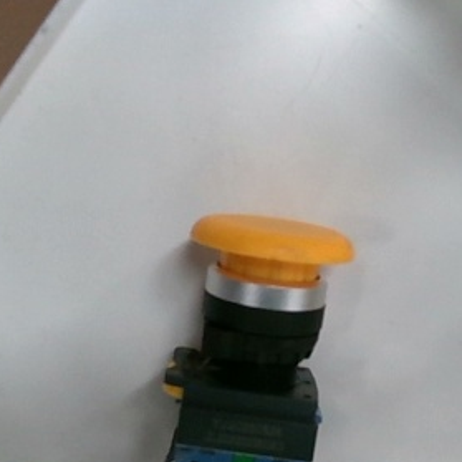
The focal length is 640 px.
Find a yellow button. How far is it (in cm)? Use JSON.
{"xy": [265, 250], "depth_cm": 14.5}
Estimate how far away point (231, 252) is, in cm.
15.2
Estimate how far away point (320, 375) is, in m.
0.18
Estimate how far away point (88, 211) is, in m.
0.17
